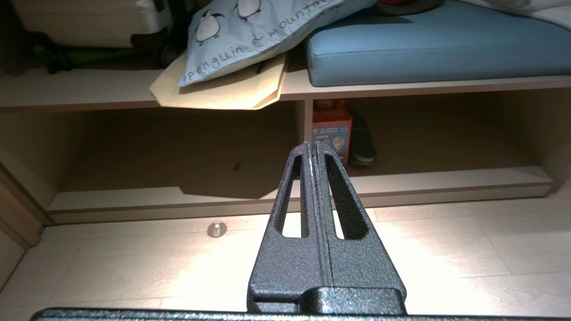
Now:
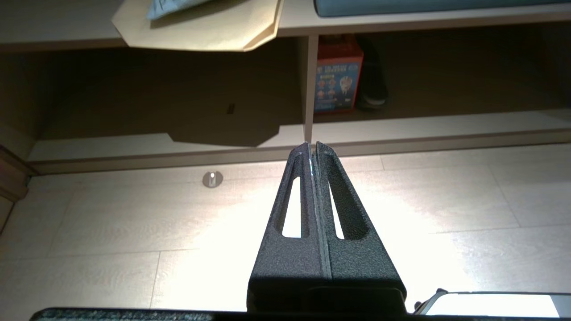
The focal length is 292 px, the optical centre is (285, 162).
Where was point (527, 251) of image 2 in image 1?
[523, 298]
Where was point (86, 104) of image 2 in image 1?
[107, 161]
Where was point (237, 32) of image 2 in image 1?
[248, 96]
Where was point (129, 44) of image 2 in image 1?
[161, 104]
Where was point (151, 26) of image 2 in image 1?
[180, 92]
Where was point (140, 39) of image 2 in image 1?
[170, 100]
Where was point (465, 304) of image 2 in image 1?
out of view
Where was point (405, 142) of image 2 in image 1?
[395, 195]
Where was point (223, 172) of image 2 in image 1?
[227, 223]
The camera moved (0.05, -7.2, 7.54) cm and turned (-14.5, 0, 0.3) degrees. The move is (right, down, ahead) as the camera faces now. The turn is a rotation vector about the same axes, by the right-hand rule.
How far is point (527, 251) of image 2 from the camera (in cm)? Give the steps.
Same point in image 1: (523, 298)
Lens distortion: small
With the camera's turn undone = (523, 298) rotated by (14.5, 0, -0.3) degrees = (505, 215)
Disparity in y = 215 - 251 = -36 px
Pixels from centre = 215 - 162 = 53 px
Depth = (focal length × move down - pixels from centre × move ahead) / disparity = (292 × (-7.2) - 53 × 7.54) / (-36) = (-2102.4 - 399.62) / (-36) = -2502.02 / (-36) = 69.5 cm
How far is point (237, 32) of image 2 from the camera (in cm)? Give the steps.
Same point in image 1: (248, 96)
Lens distortion: small
With the camera's turn undone = (248, 96) rotated by (14.5, 0, -0.3) degrees = (244, 12)
Disparity in y = 12 - 32 = -20 px
Pixels from centre = 12 - 162 = -150 px
Depth = (focal length × move down - pixels from centre × move ahead) / disparity = (292 × (-7.2) - (-150) × 7.54) / (-20) = (-2102.4 - (-1131)) / (-20) = -971.4 / (-20) = 48.6 cm
